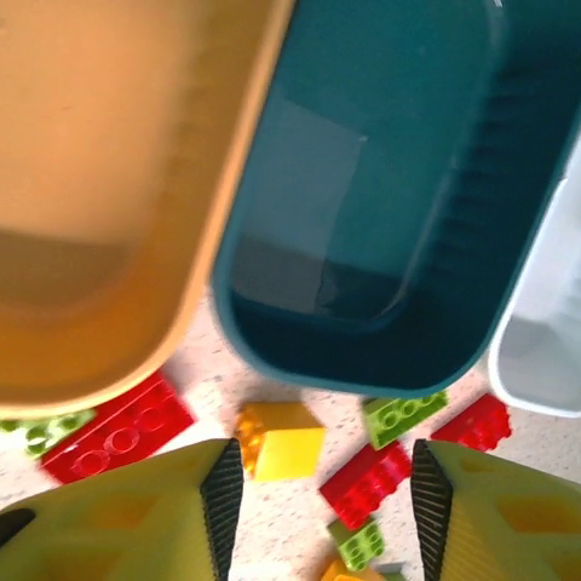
If the green brick seen at (403, 415) were shoved sideways into the yellow brick seen at (279, 438), which side of the green brick seen at (403, 415) would take the hit, left or right, as the camera sees it? -> Left.
For a vector drawn from the yellow brick seen at (279, 438) to the green brick seen at (403, 415) in image coordinates, does its horizontal component point left or right? -> Right.
